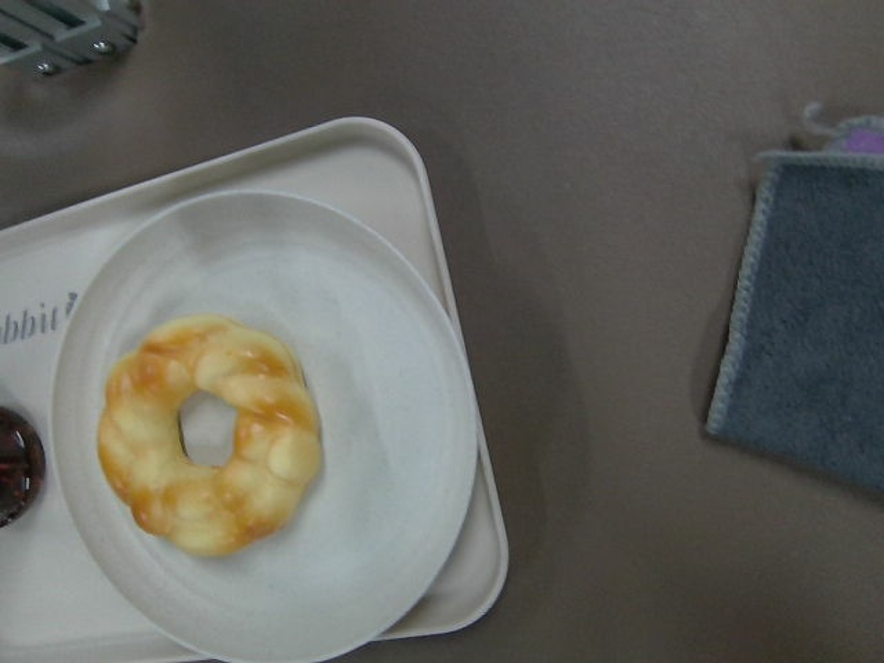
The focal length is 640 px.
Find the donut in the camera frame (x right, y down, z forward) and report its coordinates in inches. [-4.0, 3.1, 10.9]
